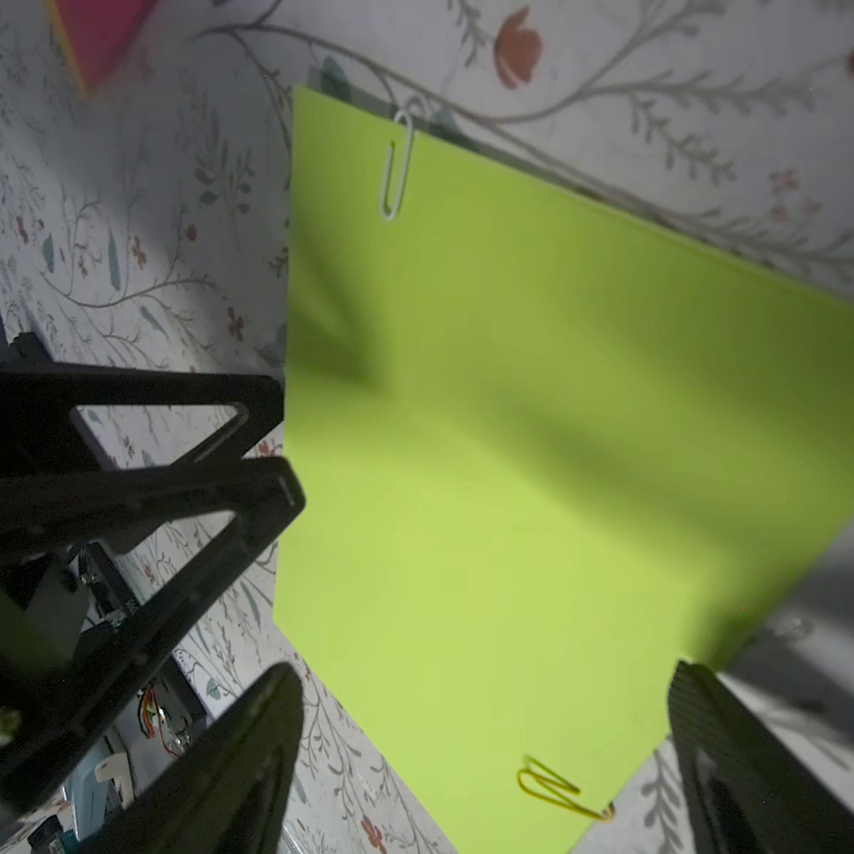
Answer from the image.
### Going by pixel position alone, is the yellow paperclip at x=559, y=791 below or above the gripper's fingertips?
below

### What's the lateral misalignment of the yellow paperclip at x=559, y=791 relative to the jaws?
0.019 m right

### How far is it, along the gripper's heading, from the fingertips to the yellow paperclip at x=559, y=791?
0.016 m

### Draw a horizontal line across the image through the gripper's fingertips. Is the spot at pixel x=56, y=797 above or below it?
below

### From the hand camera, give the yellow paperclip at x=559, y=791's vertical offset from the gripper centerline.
0.062 m down

